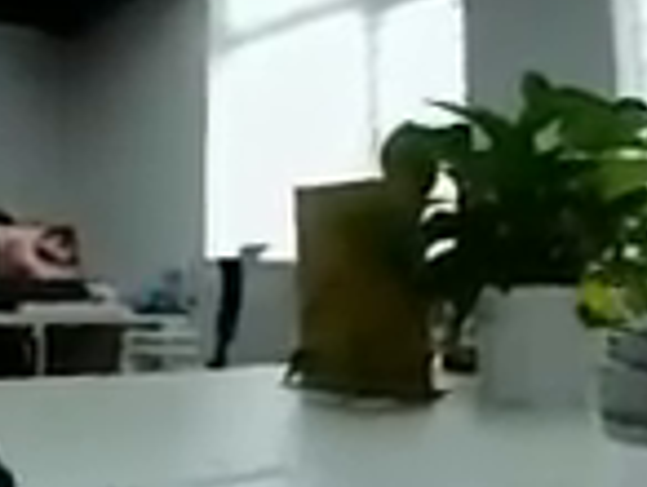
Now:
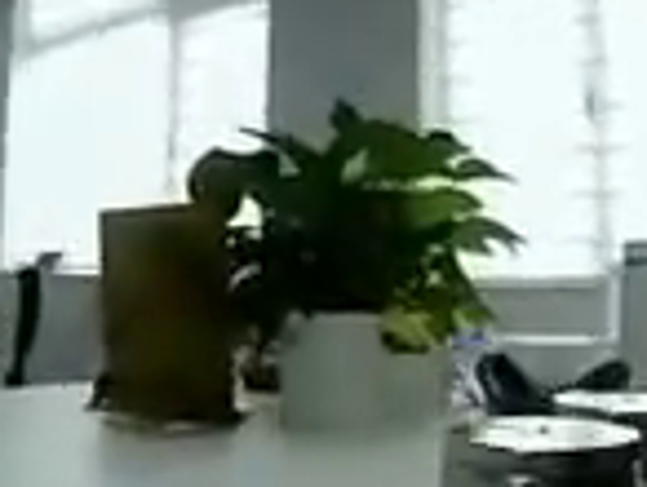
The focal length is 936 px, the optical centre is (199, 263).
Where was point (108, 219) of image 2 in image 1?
[302, 196]
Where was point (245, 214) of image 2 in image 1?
[440, 188]
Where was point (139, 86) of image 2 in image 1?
[336, 79]
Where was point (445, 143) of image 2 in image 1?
[637, 112]
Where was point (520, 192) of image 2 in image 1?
out of view
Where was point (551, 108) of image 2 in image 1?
out of view
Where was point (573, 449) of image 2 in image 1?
out of view
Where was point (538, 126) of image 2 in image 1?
out of view
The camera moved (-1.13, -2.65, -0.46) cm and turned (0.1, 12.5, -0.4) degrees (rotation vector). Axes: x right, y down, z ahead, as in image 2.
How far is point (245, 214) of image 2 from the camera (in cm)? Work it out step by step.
Match in image 1: (440, 188)
Lens distortion: too large to triangulate
Depth by eye: about 108.3 cm
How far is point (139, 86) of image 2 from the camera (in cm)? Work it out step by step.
Match in image 1: (336, 79)
Lens distortion: small
With the camera's turn undone = (336, 79) rotated by (-0.1, -12.5, 0.4) degrees = (132, 82)
Shift in x = 132 - 139 = -7 px, too small to triangulate
Depth by eye: about 384.2 cm
